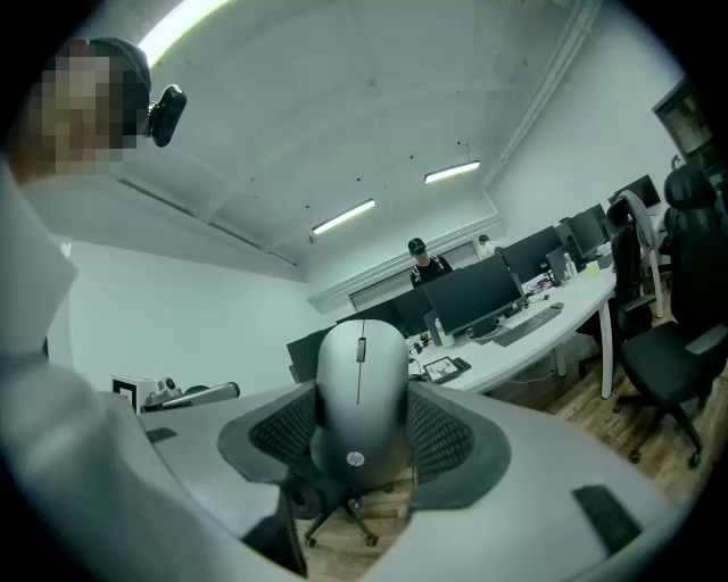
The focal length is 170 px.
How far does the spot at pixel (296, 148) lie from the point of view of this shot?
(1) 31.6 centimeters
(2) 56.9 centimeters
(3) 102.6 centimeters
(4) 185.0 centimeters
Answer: 4
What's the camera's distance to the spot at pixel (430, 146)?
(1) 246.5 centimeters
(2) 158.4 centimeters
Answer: 1
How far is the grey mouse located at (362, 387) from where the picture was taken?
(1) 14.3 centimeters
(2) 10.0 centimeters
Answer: 2
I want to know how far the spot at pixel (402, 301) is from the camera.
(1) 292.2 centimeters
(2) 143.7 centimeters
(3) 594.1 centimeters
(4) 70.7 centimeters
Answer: 2
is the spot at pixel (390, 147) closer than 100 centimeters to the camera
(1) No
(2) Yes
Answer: 1
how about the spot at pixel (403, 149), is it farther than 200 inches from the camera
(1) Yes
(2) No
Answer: 2
